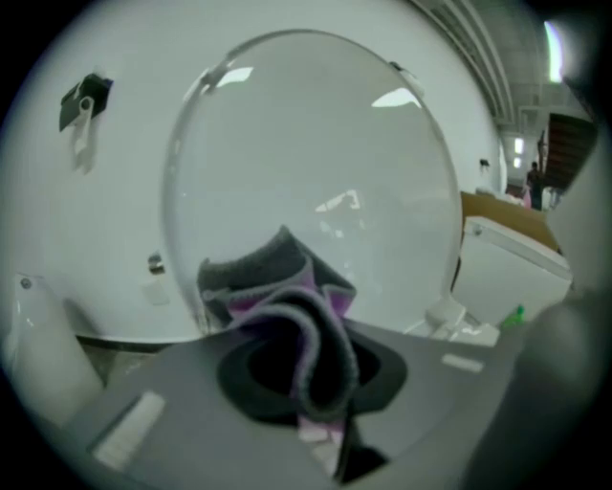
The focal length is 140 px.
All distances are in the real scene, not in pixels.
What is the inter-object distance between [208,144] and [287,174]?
21.7 cm

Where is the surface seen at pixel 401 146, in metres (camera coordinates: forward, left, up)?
(0.235, -0.199, 0.207)

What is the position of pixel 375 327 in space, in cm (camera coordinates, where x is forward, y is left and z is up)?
(7.8, -4.3, -5.2)

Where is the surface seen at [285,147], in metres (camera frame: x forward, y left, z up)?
(0.272, 0.045, 0.209)

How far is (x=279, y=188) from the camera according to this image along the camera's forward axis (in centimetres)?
27.5

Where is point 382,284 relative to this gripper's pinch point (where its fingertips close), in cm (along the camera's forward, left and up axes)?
(7.0, -9.5, -0.1)

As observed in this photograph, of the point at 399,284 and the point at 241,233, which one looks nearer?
the point at 399,284

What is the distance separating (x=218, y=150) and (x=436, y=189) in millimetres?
438

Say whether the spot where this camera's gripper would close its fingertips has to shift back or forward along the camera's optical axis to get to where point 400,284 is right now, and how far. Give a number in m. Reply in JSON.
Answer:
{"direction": "forward", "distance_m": 0.073}

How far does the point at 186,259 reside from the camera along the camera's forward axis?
302 mm

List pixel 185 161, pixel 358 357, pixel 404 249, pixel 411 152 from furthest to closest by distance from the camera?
1. pixel 185 161
2. pixel 411 152
3. pixel 404 249
4. pixel 358 357

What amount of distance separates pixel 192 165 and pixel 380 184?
15.70 inches

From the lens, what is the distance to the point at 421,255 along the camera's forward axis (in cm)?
18.9

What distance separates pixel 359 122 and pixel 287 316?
16.67 inches

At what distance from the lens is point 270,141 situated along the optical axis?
10.65 inches

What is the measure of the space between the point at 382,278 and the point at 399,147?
26.7cm

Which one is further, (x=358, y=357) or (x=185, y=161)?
(x=185, y=161)

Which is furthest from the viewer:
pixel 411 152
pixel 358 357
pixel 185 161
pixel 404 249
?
pixel 185 161

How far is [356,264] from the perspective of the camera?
19.3cm

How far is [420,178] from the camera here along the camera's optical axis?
0.176 m

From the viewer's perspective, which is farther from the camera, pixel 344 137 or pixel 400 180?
pixel 344 137

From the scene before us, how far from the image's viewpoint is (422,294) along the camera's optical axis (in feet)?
0.663

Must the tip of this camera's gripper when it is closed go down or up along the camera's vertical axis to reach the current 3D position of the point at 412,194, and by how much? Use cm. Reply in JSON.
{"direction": "up", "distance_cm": 12.4}

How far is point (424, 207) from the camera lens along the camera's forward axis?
175 mm

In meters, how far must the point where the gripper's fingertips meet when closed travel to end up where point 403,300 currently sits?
0.166

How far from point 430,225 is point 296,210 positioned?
23.0cm

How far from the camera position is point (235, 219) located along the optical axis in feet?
0.956
